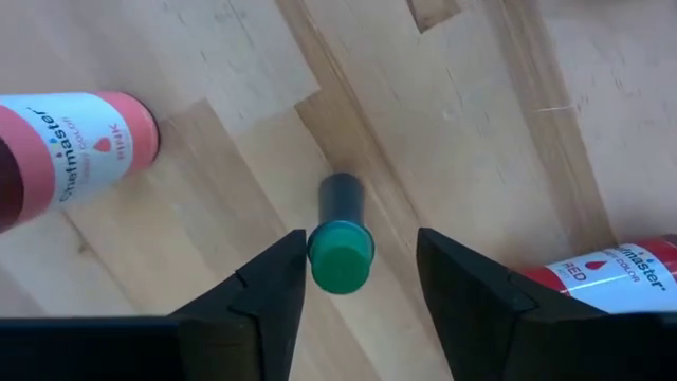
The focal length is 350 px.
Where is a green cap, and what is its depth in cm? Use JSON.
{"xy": [342, 241], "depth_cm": 9.3}
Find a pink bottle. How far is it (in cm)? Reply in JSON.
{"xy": [78, 137], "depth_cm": 10.1}
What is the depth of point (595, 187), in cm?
14.9
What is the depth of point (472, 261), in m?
0.082
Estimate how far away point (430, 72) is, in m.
0.137
